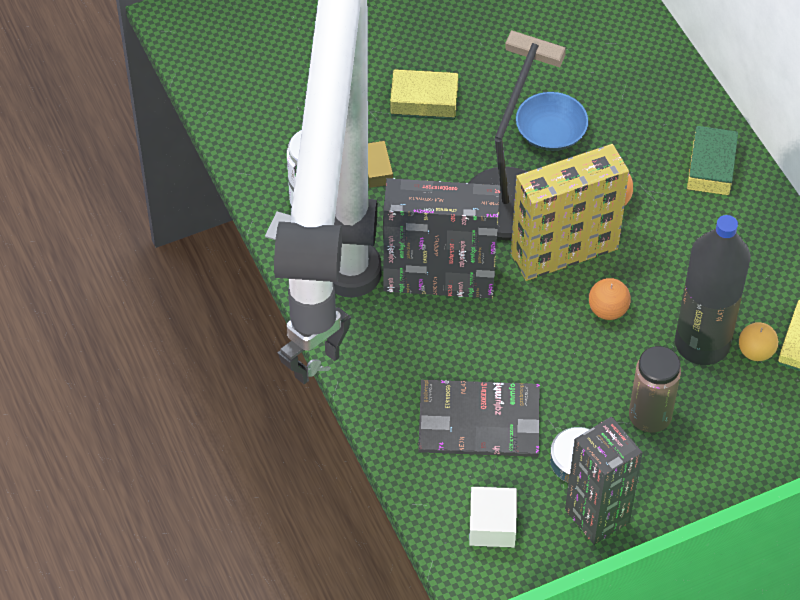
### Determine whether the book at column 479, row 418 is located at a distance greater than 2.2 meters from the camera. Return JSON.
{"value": true}

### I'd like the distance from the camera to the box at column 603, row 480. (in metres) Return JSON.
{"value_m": 3.13}

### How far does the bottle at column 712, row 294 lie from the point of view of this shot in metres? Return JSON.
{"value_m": 3.31}

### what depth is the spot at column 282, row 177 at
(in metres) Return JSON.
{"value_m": 3.67}

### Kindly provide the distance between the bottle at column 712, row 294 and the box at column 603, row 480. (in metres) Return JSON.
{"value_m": 0.37}

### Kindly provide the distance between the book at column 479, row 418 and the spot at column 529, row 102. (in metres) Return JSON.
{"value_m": 0.62}

